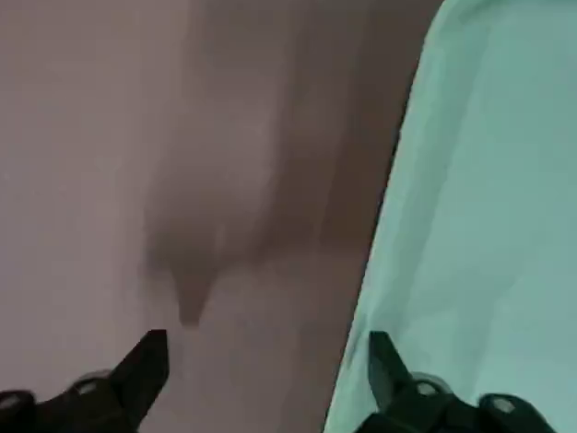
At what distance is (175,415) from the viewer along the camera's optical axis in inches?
6.83

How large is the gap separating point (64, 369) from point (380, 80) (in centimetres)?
19.6

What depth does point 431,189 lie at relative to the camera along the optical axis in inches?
5.23

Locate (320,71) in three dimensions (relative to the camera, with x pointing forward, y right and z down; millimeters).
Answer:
(128, 11, -52)

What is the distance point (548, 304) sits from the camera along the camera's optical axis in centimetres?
13.8

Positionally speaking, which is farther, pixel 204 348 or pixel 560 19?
pixel 204 348

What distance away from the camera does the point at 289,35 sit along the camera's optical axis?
0.415 ft

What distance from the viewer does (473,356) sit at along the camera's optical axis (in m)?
0.15

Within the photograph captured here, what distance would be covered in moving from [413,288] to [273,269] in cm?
5.7

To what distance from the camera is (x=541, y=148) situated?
0.411 ft

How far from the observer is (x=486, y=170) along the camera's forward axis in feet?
0.42

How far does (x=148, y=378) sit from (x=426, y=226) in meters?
0.11

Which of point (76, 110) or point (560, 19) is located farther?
point (76, 110)

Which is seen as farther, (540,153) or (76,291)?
(76,291)

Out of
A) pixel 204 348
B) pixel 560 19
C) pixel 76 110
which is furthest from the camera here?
pixel 204 348

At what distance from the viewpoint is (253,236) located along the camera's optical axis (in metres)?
0.15

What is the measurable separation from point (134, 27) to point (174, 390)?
0.520 ft

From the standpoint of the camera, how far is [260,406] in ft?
0.55

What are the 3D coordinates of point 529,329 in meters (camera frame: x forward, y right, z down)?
(0.142, 0.097, 0.045)

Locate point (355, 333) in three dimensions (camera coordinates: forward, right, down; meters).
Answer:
(0.150, 0.028, 0.050)

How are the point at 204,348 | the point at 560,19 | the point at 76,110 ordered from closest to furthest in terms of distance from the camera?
the point at 560,19
the point at 76,110
the point at 204,348

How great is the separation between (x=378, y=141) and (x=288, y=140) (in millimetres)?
33

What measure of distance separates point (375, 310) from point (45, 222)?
147mm
